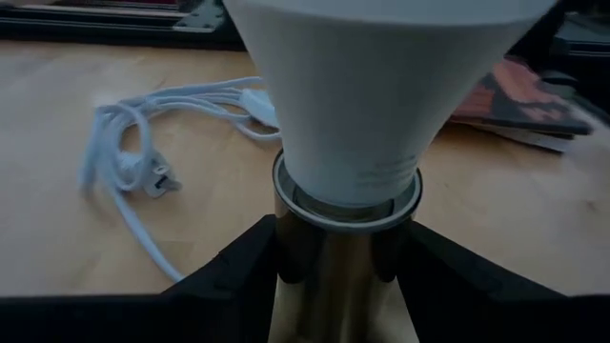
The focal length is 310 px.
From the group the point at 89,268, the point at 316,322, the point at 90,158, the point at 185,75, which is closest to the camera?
the point at 316,322

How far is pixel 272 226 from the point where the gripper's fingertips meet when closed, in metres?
0.03

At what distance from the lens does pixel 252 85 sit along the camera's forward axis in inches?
11.34

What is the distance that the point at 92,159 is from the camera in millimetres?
195

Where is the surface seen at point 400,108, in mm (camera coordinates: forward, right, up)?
(51, 15, 11)

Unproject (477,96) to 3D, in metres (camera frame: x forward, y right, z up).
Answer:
(0.262, 0.145, 0.067)

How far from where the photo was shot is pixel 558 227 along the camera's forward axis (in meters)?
0.18

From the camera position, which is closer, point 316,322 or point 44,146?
point 316,322

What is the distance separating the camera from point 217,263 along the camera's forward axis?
0.228 feet

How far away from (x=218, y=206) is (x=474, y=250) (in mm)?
143

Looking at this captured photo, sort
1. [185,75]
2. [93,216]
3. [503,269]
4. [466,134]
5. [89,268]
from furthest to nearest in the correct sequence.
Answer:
[185,75], [466,134], [93,216], [89,268], [503,269]

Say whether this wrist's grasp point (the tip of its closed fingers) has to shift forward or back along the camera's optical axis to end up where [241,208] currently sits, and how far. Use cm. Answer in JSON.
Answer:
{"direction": "forward", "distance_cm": 6.9}

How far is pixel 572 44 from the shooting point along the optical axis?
405 millimetres

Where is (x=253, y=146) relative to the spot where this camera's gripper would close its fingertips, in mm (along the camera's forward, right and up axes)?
(118, -50, 40)

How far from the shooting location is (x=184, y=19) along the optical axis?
0.40 metres

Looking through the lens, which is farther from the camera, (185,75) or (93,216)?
(185,75)

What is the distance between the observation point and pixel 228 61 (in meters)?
0.36

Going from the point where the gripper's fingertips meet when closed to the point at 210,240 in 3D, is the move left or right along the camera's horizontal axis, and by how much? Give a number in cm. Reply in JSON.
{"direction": "left", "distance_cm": 6.0}

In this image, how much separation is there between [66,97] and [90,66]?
0.07m

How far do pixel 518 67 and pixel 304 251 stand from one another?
1.141 feet

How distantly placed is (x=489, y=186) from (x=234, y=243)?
0.621 ft

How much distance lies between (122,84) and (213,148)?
15.1 cm

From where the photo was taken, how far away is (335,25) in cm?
4.0

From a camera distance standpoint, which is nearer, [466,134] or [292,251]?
[292,251]

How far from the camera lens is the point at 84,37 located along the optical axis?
1.233 feet

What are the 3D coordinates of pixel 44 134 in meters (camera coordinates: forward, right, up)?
(0.225, -0.193, 0.029)

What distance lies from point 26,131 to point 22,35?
0.24 meters
